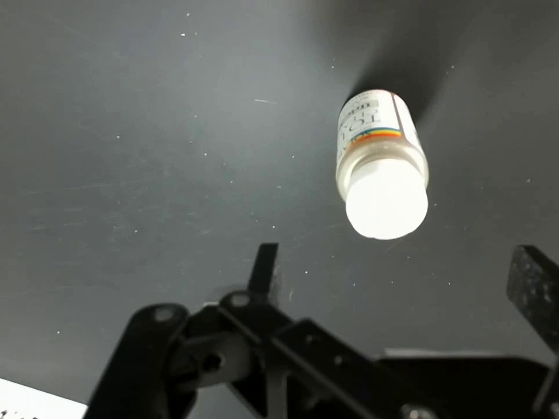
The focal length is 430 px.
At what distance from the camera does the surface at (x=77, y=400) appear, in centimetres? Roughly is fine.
Approximately 55 centimetres.
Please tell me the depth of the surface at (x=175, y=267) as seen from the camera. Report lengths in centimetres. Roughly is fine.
Approximately 40 centimetres.
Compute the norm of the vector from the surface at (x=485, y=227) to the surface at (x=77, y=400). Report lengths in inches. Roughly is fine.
Approximately 20 inches.
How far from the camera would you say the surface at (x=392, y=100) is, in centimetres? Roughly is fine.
Approximately 26 centimetres.
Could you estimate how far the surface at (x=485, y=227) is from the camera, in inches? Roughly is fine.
Approximately 13 inches.
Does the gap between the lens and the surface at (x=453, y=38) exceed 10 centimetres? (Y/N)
Y.
